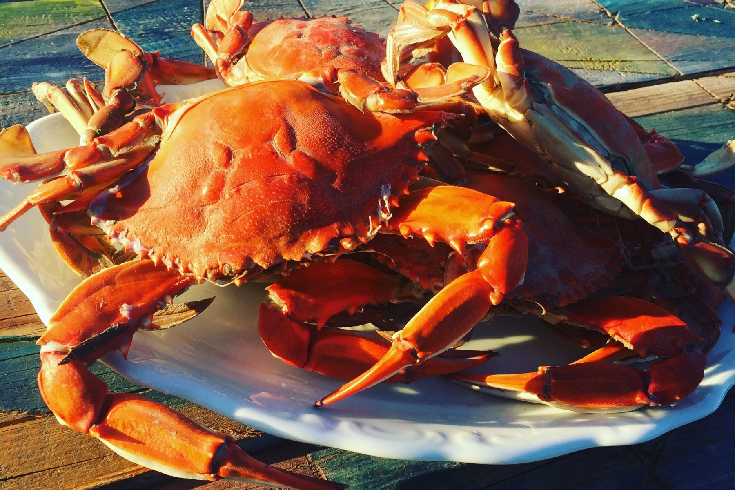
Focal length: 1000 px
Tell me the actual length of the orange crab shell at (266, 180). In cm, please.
about 15.0 centimetres
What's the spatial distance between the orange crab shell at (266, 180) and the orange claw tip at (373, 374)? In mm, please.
about 89 millimetres
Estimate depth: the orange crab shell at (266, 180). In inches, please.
about 15.6 inches
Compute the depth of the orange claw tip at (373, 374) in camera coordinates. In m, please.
about 0.374 metres
